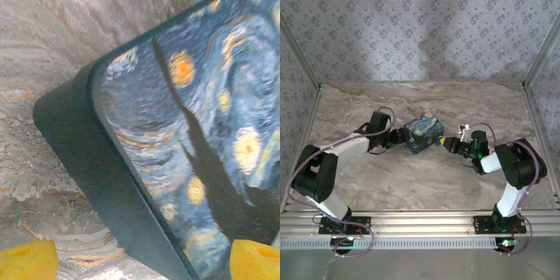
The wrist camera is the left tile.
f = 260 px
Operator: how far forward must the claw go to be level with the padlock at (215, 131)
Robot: around 3.5 cm
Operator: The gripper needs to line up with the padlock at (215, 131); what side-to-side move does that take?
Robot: right by 3.0 cm
